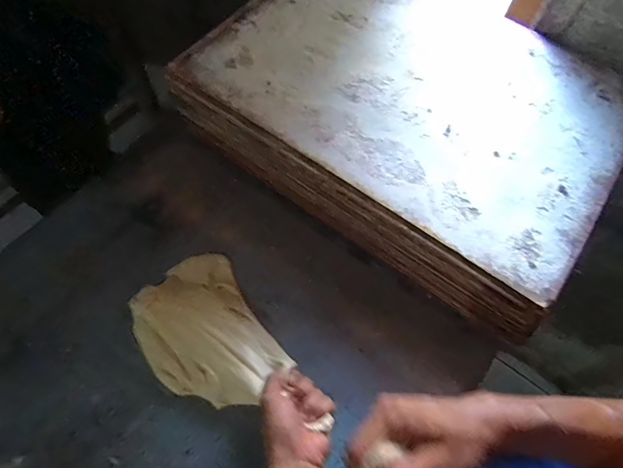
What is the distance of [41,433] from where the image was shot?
48.2 centimetres

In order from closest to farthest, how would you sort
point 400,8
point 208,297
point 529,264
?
point 529,264
point 208,297
point 400,8

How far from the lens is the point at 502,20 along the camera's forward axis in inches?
27.04

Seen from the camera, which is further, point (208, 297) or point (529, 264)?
point (208, 297)

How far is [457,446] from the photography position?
12.03 inches

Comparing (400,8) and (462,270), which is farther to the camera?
(400,8)

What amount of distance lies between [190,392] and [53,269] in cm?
26.1

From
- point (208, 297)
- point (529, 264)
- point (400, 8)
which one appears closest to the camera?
point (529, 264)

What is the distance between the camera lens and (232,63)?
23.79 inches

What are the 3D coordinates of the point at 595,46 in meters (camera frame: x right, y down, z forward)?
(0.443, -0.292, 0.644)

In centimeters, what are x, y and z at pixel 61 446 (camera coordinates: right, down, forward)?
(-29.0, 24.7, 47.9)

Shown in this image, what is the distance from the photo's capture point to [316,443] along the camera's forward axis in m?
0.43

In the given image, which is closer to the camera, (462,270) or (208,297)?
(462,270)

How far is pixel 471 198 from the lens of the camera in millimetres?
514

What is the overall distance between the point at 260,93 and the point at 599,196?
0.46m

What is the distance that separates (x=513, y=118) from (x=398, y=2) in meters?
0.28

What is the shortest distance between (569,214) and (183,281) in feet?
1.67

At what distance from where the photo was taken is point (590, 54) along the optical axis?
658 mm

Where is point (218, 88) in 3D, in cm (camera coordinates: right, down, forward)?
(-13.0, -20.4, 57.9)

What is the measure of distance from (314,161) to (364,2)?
334 millimetres

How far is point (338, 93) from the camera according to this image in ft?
1.92

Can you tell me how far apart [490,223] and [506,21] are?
397 mm

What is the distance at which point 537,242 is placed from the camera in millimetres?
492
